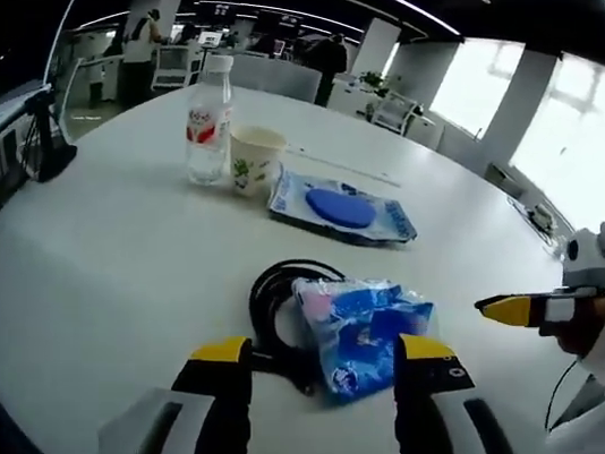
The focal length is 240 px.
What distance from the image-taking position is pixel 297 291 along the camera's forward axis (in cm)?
18.9

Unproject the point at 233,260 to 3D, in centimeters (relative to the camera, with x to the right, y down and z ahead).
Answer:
(-7.0, 3.4, 23.5)

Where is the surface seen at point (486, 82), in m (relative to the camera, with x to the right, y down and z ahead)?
(2.610, -2.175, 2.221)

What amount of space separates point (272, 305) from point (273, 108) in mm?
706

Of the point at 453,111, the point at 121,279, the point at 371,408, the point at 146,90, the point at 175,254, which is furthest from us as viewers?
the point at 453,111

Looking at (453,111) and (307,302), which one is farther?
(453,111)

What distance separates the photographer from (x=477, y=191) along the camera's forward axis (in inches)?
30.48

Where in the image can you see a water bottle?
(207, 121)

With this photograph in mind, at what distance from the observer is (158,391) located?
0.12 metres

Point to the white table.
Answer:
(78, 271)

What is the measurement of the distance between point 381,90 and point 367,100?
41.1 cm

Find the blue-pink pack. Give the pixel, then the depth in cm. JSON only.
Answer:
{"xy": [358, 330], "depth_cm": 16.5}

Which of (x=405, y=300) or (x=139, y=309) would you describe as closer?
(x=139, y=309)

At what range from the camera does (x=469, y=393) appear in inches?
2.03

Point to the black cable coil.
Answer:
(280, 307)

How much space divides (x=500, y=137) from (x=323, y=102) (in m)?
2.29

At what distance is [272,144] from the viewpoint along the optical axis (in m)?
0.31

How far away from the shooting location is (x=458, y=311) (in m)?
0.26

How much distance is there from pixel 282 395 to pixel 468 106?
157.78 inches

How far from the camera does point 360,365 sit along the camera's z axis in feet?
0.52

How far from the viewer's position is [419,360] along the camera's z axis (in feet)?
0.26
